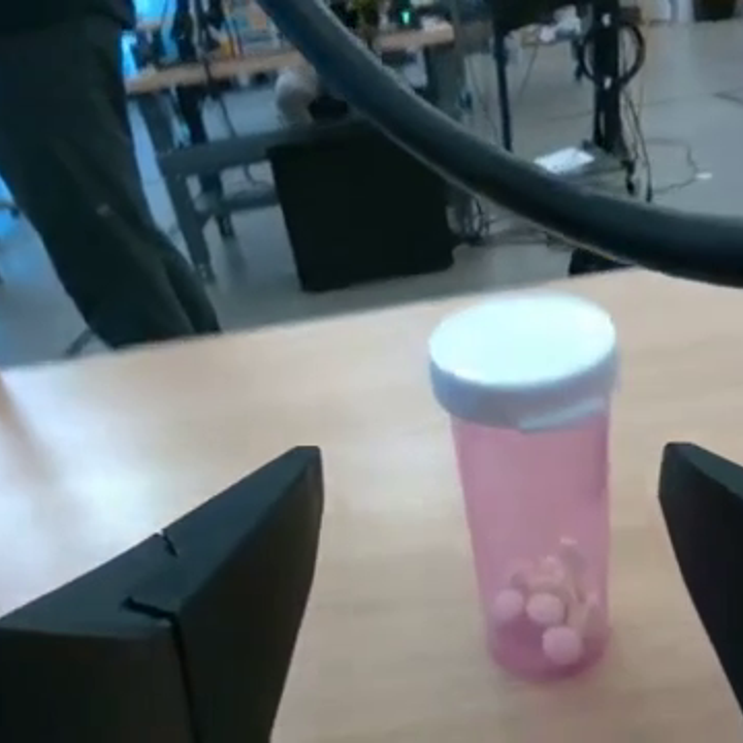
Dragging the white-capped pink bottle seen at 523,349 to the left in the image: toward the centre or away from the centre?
Toward the centre.
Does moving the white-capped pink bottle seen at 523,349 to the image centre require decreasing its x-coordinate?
Yes.
